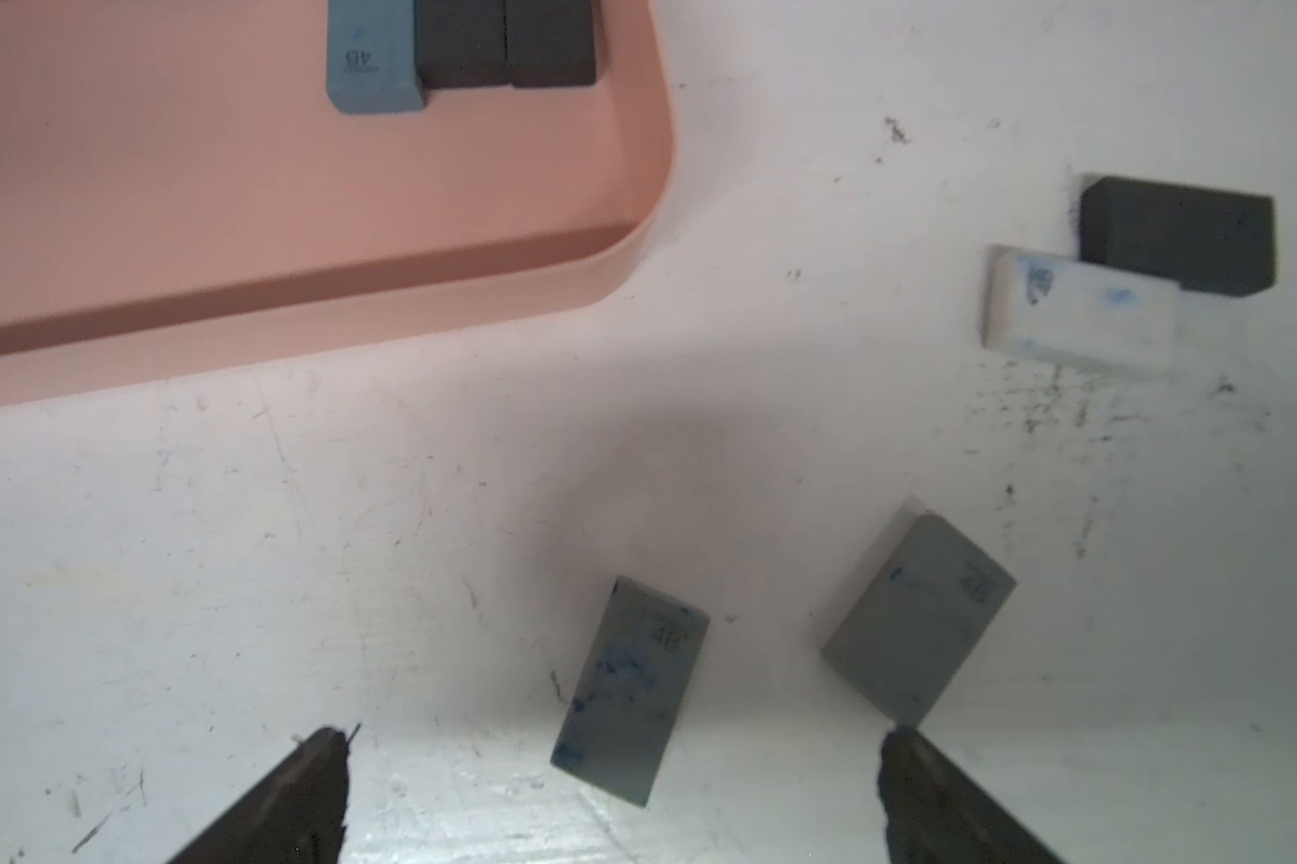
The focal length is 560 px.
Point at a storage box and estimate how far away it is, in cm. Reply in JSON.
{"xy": [171, 208], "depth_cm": 15.9}
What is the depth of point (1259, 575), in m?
0.146
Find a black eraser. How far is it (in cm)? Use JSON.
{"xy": [1177, 235], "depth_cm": 15.0}
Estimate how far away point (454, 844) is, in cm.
13.9
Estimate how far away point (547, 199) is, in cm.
15.9
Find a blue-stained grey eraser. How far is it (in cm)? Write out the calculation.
Pixel: (632, 689)
Endpoints: (581, 673), (680, 709)
Apparent size = √((680 - 581)² + (709 - 673)²) = 105 px
True size ≈ 2.5 cm
Distance from the camera = focal length · true size / apparent size = 560 · 2.5 / 105 = 13.3 cm
